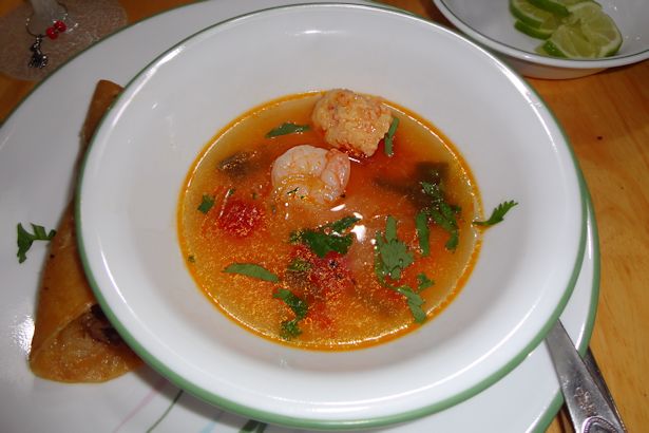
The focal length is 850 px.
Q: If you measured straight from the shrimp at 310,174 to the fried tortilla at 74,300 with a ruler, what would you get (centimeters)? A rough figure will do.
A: Best guess: 11 cm.
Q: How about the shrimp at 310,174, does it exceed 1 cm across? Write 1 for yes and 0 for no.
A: 1
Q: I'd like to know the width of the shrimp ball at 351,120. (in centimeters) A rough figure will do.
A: I'd say 3 cm.
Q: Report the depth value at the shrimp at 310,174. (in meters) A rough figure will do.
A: Looks like 0.36 m.
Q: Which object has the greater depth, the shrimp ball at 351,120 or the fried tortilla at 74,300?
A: The shrimp ball, it's more distant.
